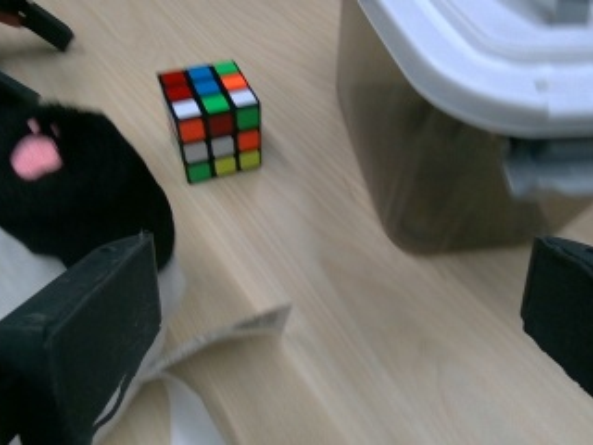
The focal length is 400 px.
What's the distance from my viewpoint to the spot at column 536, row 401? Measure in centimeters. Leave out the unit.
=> 20.8
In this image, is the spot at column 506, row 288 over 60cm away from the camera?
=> no
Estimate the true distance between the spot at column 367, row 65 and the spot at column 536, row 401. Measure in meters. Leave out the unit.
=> 0.212
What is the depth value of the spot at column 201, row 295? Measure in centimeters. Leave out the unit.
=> 23.6
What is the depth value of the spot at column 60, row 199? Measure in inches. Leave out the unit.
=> 4.5
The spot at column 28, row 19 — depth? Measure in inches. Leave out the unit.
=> 14.3
